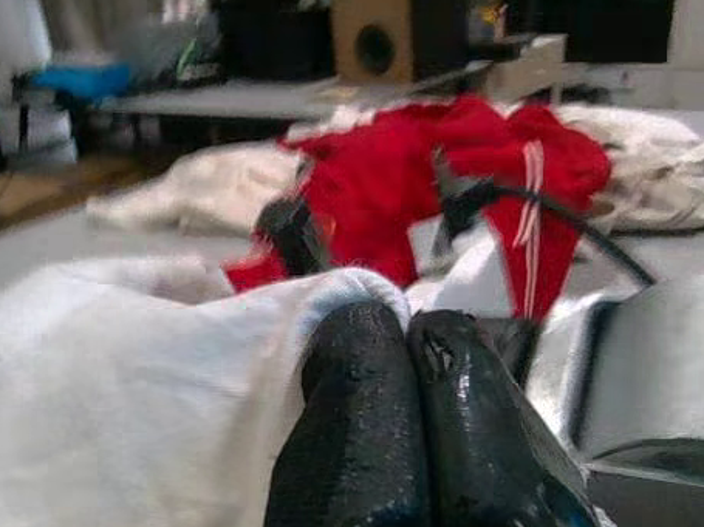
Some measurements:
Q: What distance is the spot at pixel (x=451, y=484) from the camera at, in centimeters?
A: 6.0 centimeters
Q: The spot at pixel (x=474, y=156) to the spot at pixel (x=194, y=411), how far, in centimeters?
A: 38.0 centimeters
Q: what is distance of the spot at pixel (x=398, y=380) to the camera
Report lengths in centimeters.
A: 7.1 centimeters
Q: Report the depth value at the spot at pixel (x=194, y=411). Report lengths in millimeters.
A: 97 millimeters
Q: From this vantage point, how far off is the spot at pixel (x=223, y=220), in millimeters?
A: 673 millimeters
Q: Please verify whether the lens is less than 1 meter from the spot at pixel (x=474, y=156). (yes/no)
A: Yes
